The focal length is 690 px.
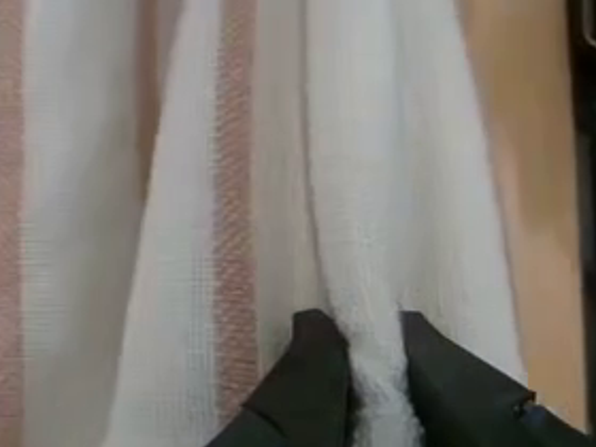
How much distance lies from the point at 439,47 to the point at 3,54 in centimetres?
9.2

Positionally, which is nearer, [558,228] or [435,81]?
[435,81]

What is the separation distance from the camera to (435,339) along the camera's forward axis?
3.67 inches

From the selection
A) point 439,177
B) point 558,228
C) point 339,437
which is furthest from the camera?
point 558,228

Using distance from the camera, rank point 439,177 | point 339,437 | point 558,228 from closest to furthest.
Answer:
point 339,437 → point 439,177 → point 558,228

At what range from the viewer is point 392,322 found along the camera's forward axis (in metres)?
0.096

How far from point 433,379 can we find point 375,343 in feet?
0.041

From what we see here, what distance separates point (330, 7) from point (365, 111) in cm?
2.1

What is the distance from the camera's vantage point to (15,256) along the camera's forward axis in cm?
13.8

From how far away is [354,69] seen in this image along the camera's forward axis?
11.8 cm

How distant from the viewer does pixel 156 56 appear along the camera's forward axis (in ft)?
0.510

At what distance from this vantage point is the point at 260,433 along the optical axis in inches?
2.66

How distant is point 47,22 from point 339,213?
86 millimetres

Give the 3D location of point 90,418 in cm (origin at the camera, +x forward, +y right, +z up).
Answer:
(13.7, -4.2, -3.9)

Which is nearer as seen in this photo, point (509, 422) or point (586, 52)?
point (509, 422)

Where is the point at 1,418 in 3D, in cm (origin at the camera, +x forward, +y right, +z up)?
(13.0, -5.7, -3.7)

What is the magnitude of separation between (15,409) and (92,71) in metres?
0.072

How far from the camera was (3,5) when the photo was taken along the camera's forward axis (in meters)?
0.150

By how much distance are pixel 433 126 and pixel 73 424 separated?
0.089 meters

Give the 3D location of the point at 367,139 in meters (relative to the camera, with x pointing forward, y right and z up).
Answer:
(0.113, 0.011, 0.014)

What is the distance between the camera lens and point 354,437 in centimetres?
8.1

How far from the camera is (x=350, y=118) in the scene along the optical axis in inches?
4.50

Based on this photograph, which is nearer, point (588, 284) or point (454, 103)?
point (454, 103)
